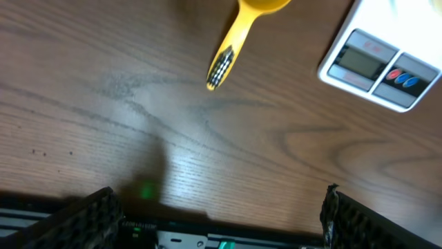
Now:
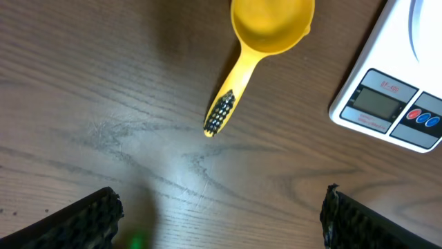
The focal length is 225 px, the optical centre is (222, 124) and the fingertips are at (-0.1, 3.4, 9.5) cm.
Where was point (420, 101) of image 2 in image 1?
[400, 61]
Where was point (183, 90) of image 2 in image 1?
[189, 46]
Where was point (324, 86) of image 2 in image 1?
[314, 46]
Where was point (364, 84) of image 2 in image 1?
[349, 43]
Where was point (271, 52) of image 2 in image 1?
[267, 9]
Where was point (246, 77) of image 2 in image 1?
[244, 33]
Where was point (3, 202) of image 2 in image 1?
[35, 143]
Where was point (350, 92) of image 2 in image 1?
[337, 50]
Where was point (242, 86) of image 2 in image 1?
[241, 41]
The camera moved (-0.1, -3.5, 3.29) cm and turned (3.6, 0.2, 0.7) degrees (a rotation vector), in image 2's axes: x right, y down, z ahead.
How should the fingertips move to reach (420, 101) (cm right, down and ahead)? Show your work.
Same point in image 1: (400, 61)
Lens distortion: small
Corrected for the turn = (400, 61) rotated by (-3.6, -0.2, -0.7) degrees = (395, 74)
Shift in y = 74 - 101 = -27 px
Pixels from centre = 74 - 124 = -50 px
Depth = (focal length * move down - pixels from centre * move ahead) / shift = (225 * (-3.5) - (-50) * 3.29) / (-27) = (-787.5 - (-164.5)) / (-27) = -623 / (-27) = 23.1 cm
Right of the camera: about 20.5 cm
Down from the camera: about -2.4 cm
Offset = (right, down, depth) - fingertips = (20.5, -2.4, 23.1) - (-0.1, 3.4, 9.5) = (20.6, -5.8, 13.6) cm
Between the fingers? no
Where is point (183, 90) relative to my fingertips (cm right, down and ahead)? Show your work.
Same point in image 1: (189, 46)
Lens distortion: small
Corrected for the turn = (189, 46) rotated by (-3.6, -0.2, -0.7) degrees = (188, 62)
Shift in y = 62 - 90 = -28 px
Pixels from centre = 62 - 124 = -62 px
Depth = (focal length * move down - pixels from centre * move ahead) / shift = (225 * (-3.5) - (-62) * 3.29) / (-28) = (-787.5 - (-203.98)) / (-28) = -583.52 / (-28) = 20.8 cm
Right of the camera = (x - centre x) * depth / focal length = (183 - 222) * 20.8 / 225 = -3.6 cm
Down from the camera = (y - centre y) * depth / focal length = (90 - 124) * 20.8 / 225 = -3.1 cm
Offset = (right, down, depth) - fingertips = (-3.6, -3.1, 20.8) - (-0.1, 3.4, 9.5) = (-3.5, -6.5, 11.3) cm
Between the fingers? no
